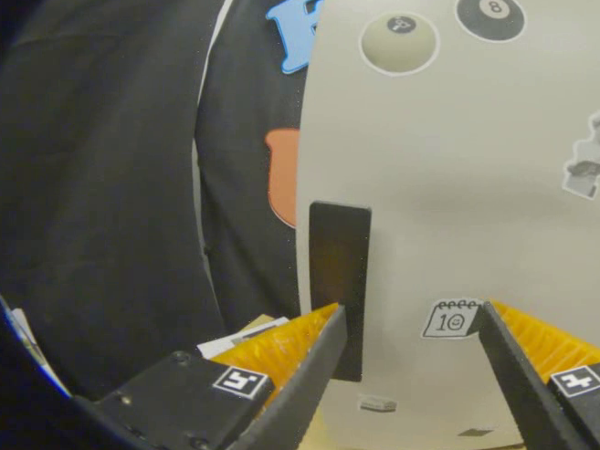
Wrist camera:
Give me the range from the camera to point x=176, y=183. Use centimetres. roughly 94.6 centimetres
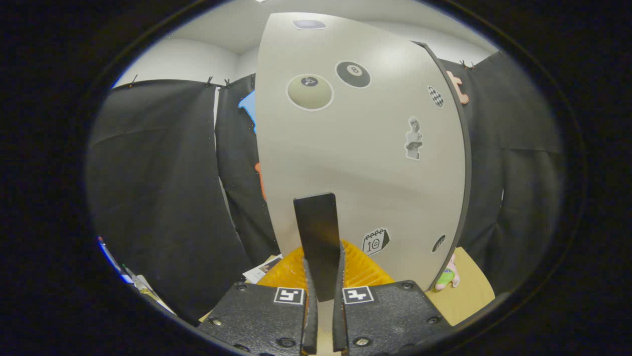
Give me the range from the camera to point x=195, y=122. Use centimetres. roughly 74.7 centimetres
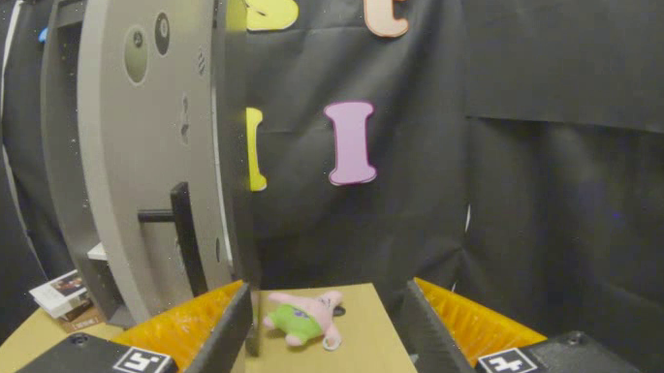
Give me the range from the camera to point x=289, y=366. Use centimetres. roughly 62.6 centimetres
